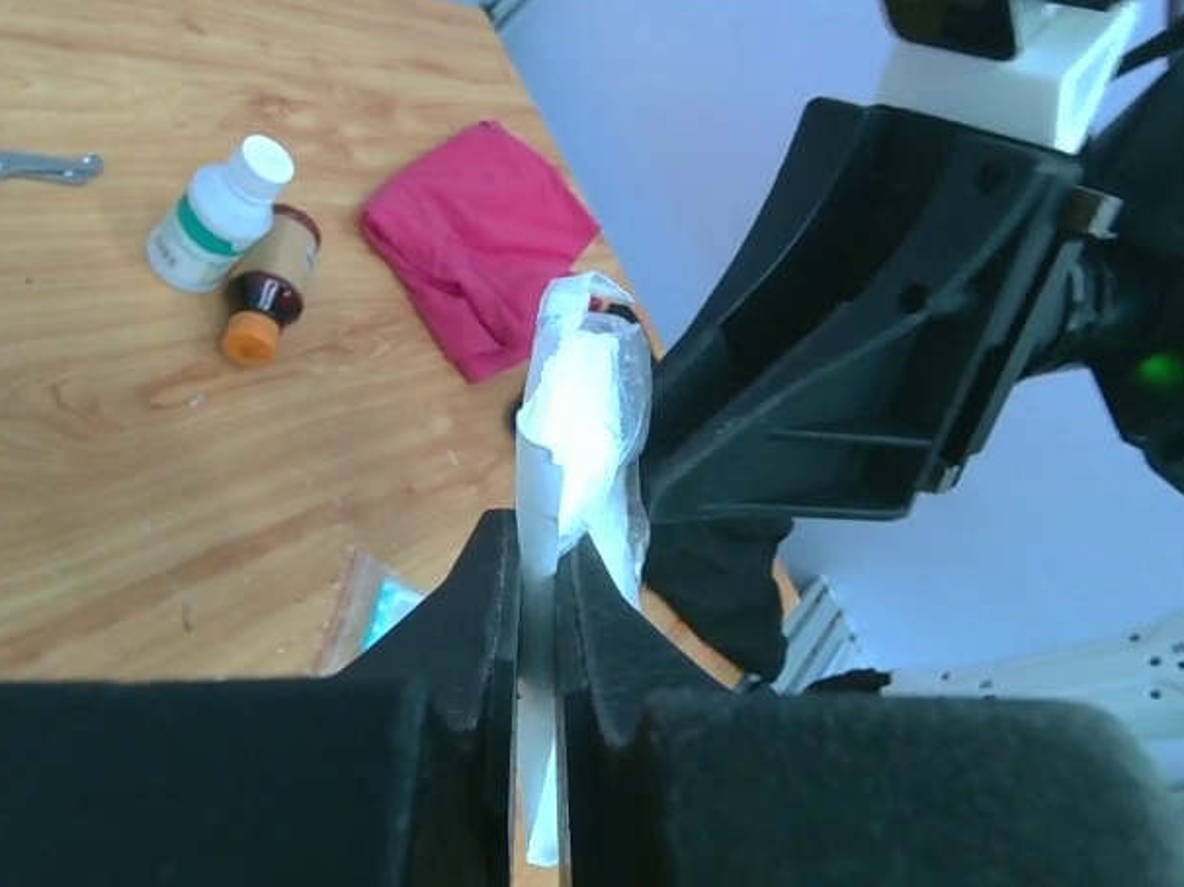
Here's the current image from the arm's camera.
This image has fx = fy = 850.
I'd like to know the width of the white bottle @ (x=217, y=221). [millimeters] Something like 42 mm.
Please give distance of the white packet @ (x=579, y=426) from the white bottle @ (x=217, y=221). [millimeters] Somewhere around 375 mm.
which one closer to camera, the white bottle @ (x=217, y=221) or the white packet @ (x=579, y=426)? the white packet
